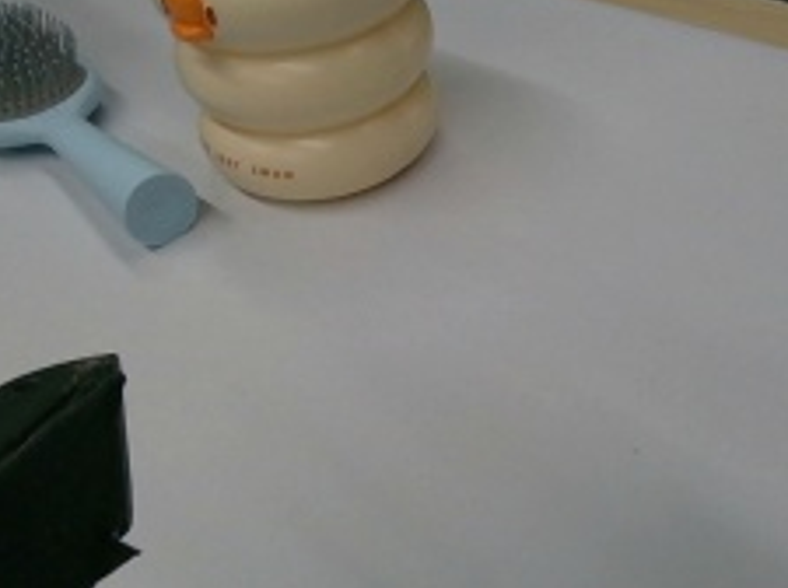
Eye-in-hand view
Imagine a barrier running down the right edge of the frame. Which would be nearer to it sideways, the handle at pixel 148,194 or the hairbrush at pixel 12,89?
The handle

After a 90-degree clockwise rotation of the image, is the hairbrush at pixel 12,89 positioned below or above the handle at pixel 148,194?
Above

